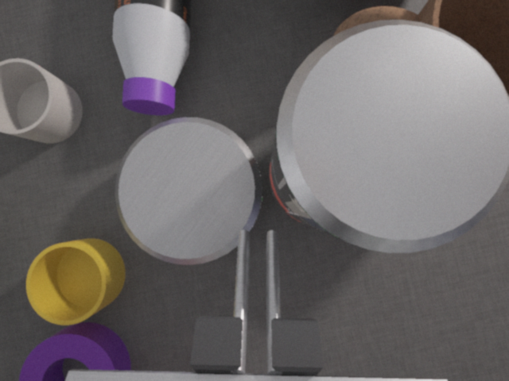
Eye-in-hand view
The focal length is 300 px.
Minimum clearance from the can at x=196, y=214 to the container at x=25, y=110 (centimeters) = 5.3
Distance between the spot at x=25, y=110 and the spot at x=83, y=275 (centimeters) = 11.9
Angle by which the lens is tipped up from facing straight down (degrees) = 3
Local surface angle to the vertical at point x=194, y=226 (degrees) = 90
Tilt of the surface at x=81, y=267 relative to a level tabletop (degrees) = 0
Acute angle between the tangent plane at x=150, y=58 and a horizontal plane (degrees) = 28
